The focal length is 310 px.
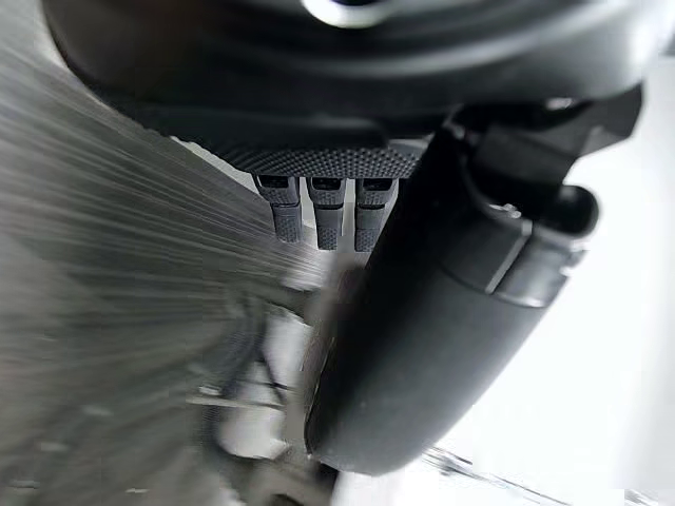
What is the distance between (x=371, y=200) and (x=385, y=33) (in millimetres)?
100

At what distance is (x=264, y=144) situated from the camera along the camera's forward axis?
0.237 feet

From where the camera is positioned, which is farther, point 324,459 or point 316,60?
point 324,459

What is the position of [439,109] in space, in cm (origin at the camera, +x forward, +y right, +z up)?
(4.7, 1.3, 2.4)

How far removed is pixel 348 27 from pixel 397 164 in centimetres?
4.3

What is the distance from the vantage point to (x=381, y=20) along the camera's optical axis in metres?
0.039

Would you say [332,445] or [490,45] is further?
[332,445]

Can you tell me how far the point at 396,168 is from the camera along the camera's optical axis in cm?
8.3

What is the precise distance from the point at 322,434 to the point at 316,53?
72mm

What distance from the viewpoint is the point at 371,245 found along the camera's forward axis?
170 millimetres

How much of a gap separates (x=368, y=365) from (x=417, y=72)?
4.7cm

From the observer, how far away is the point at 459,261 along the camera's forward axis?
0.151 feet

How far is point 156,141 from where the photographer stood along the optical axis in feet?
2.471

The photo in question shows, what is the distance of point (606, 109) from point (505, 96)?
0.048 ft

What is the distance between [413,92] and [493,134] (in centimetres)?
1.3

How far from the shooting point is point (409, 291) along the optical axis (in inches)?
1.97

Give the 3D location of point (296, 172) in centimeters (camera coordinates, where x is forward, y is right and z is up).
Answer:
(9.0, -1.6, 2.8)

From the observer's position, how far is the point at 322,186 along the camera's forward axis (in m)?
0.131

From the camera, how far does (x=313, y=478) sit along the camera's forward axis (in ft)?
1.488

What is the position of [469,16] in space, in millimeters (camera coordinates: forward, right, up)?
(38, 14, 31)

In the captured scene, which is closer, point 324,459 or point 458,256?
point 458,256
